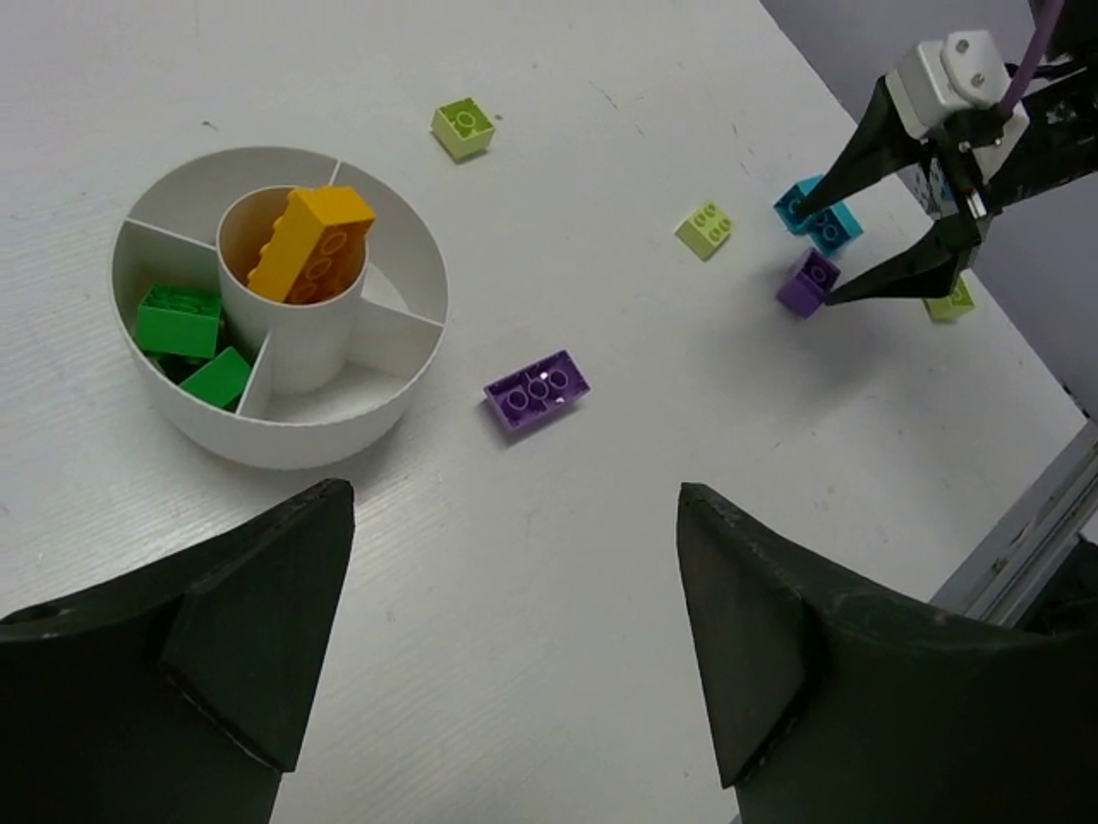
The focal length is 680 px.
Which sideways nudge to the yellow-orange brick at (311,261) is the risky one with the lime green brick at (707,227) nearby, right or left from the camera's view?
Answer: Right.
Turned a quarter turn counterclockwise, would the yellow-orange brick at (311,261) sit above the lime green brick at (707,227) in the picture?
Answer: No.
